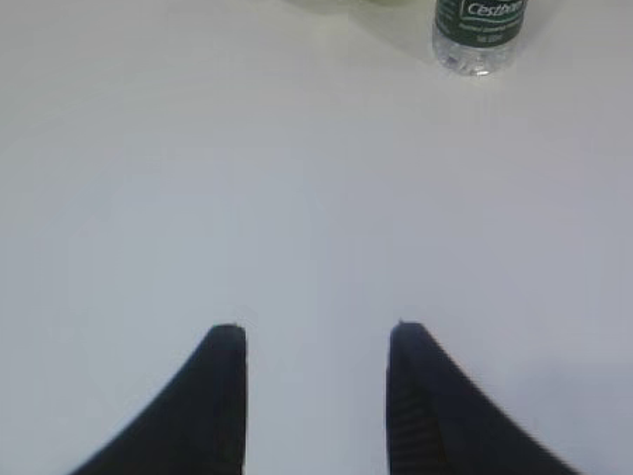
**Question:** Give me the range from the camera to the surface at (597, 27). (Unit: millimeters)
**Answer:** Approximately 513mm.

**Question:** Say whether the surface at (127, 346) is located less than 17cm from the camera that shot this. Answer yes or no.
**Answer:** no

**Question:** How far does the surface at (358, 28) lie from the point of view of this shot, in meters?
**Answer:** Roughly 0.519m from the viewpoint.

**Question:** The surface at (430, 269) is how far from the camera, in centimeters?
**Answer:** Roughly 39.4cm from the viewpoint.

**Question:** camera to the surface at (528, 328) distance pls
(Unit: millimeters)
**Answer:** It's about 371mm away.

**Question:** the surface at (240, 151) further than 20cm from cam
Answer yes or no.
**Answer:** yes

